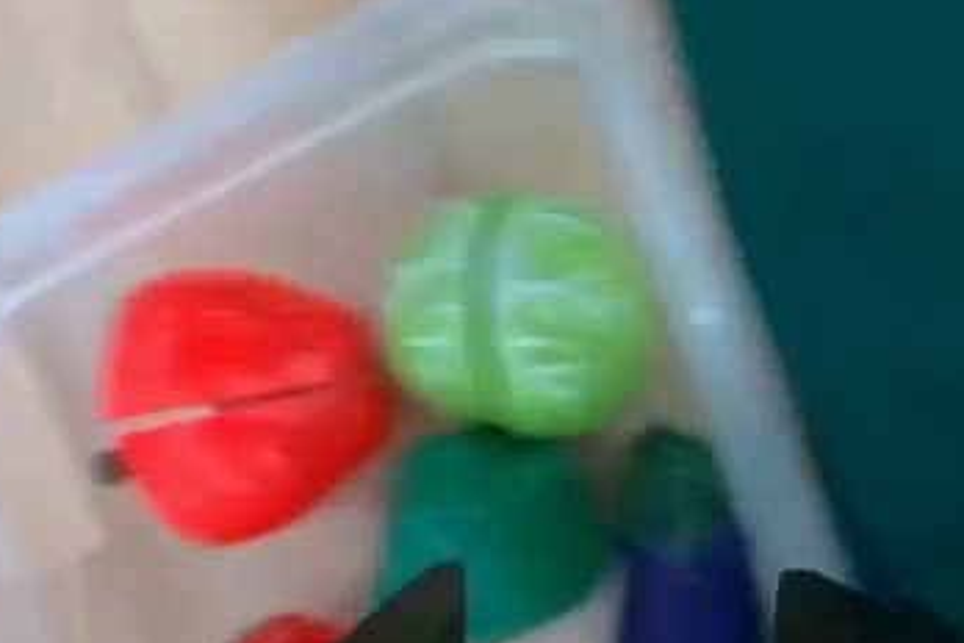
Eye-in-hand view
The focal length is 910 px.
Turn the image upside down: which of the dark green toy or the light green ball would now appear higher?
The dark green toy.
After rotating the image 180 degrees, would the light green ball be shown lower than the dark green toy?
Yes.
